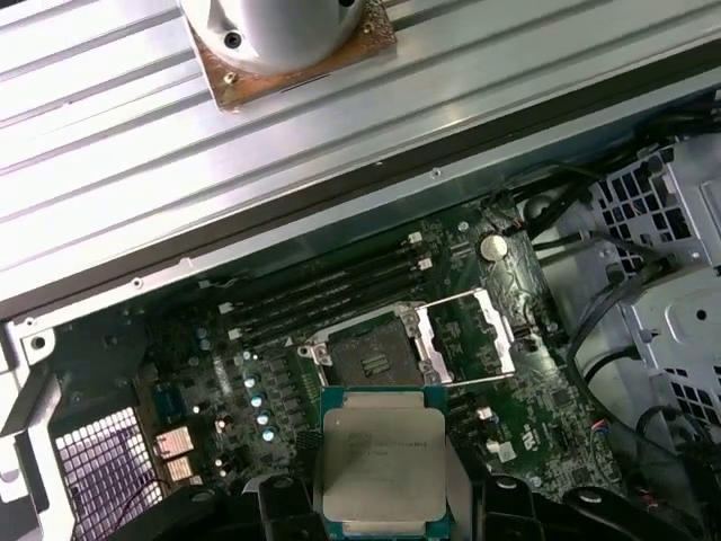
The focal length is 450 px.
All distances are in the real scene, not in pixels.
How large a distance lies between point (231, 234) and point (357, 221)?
0.099 metres

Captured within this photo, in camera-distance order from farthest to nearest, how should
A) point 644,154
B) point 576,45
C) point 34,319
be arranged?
point 576,45 → point 644,154 → point 34,319

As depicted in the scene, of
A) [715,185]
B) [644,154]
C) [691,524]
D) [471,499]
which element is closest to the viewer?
[471,499]

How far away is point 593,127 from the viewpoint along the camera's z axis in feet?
0.630

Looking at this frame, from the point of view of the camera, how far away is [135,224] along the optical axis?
1.211 feet

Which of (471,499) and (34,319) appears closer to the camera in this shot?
(471,499)

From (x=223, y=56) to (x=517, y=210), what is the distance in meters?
0.259

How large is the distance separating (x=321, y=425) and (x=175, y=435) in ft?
0.645

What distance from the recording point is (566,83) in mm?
366

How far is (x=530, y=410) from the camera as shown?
13.05 inches

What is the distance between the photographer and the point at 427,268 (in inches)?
12.86

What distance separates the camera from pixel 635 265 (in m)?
0.328

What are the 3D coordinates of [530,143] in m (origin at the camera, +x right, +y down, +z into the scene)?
(0.074, -0.057, 0.192)

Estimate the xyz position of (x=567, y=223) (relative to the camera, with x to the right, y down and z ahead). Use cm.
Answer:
(16.8, -4.1, 35.7)

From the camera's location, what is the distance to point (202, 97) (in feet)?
1.223

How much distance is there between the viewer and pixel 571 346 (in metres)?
0.309

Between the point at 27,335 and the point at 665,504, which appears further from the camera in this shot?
the point at 665,504

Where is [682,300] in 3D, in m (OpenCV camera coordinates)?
(0.186, 0.014, 0.254)

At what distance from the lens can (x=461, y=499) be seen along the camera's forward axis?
12.4 cm

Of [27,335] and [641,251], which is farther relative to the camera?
[641,251]

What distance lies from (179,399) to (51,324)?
0.523 feet

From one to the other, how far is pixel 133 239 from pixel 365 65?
0.241m

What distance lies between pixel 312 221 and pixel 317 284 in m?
0.150
